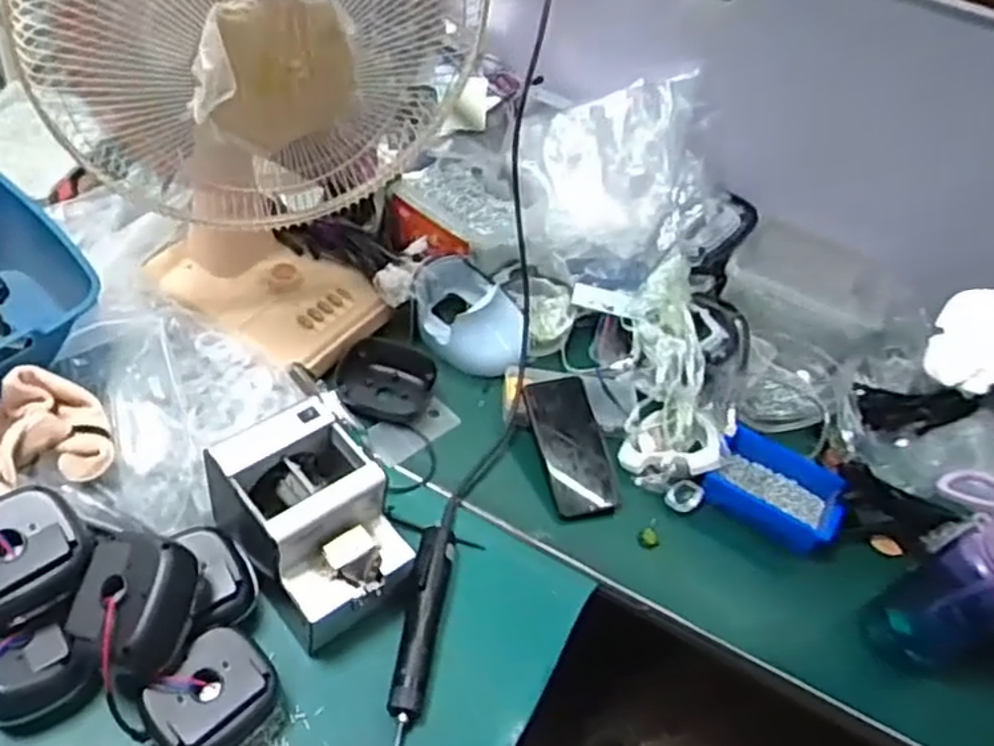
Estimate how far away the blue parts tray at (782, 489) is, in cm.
90.1
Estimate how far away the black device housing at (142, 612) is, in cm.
67.3
